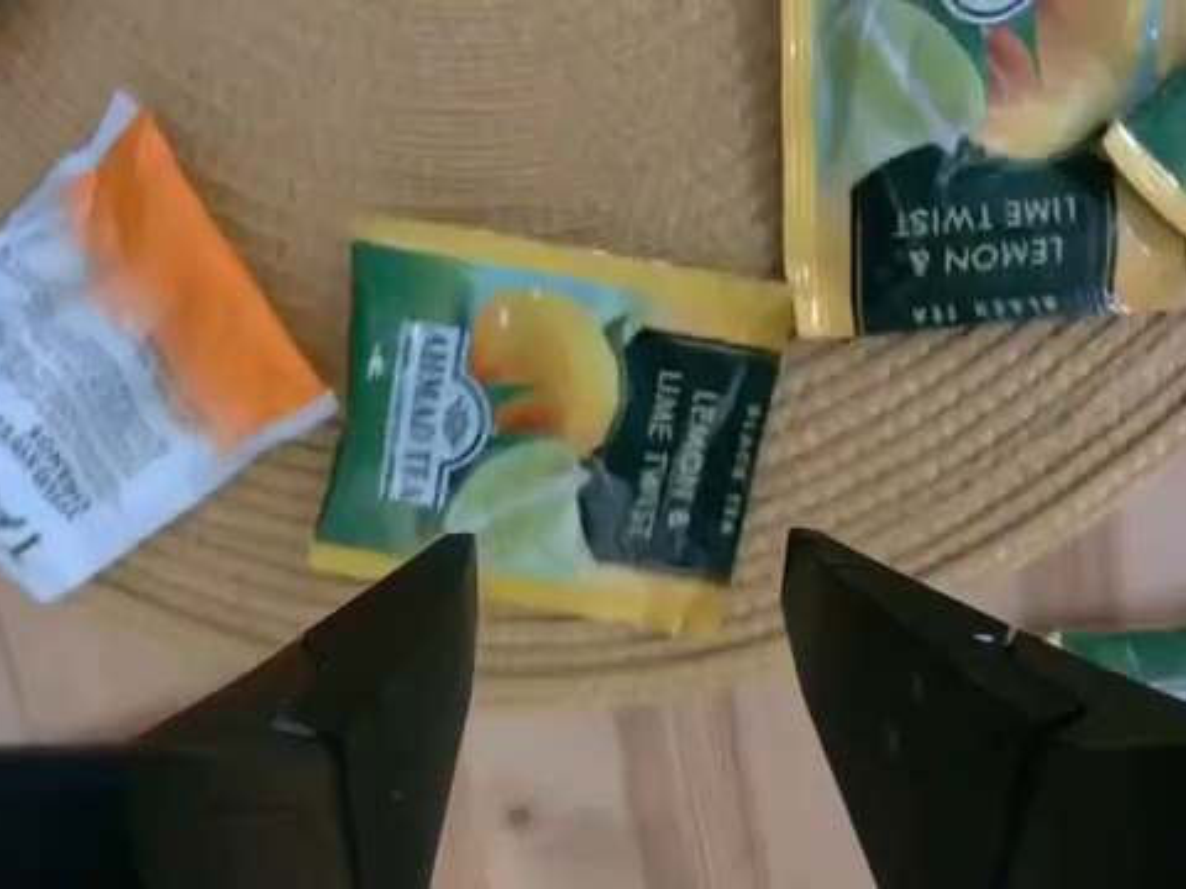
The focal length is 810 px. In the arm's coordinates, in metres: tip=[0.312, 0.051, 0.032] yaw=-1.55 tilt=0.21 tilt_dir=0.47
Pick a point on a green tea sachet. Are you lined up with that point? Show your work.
Green tea sachet: at (564, 369)
Spot straight below the gripper: (647, 508)
Gap right in the image ≈ -0.014 m
Gap up in the image ≈ 0.025 m
Image right, in the arm's axes = (cos(yaw), sin(yaw)) = (cos(-1.55), sin(-1.55)) = (0.021, -1.000)
Image up, in the arm's axes = (-sin(yaw), cos(yaw)) = (1.000, 0.021)
Move = gap right × image right + gap up × image up = -0.014 × (0.021, -1.000) + 0.025 × (1.000, 0.021) = (0.025, 0.015) m
New position = tip + move = (0.312, 0.051) + (0.025, 0.015) = (0.337, 0.066) m
Distance to move = √(0.025² + 0.015²) = 0.029 m
Lined up (within 0.02 m)? 0.029 ≥ 0.02, so no
